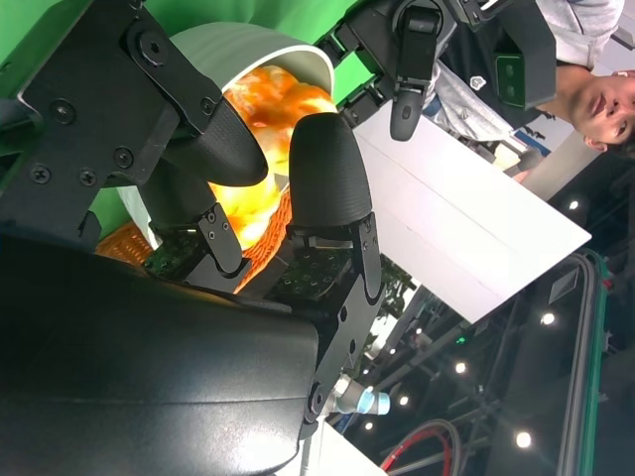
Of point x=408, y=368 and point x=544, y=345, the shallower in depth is point x=544, y=345.
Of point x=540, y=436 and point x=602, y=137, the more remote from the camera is point x=540, y=436.
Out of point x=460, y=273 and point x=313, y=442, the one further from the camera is point x=460, y=273.
